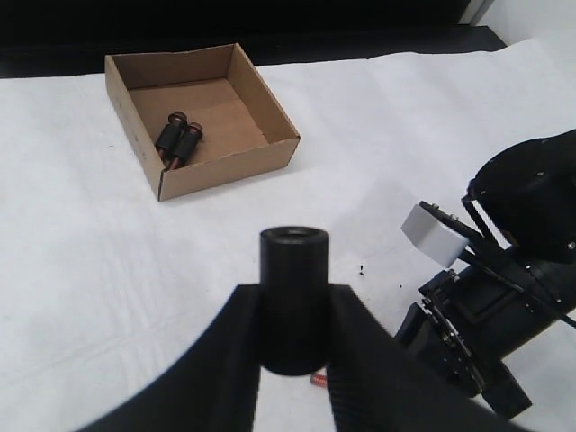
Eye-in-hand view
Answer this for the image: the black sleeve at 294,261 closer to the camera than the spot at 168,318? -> yes
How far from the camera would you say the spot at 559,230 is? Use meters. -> roughly 0.251 meters
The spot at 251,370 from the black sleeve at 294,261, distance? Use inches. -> roughly 1.0 inches
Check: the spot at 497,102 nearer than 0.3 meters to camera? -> no
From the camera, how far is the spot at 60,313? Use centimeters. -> roughly 34.0 centimeters
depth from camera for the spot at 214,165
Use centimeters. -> roughly 41.2 centimeters
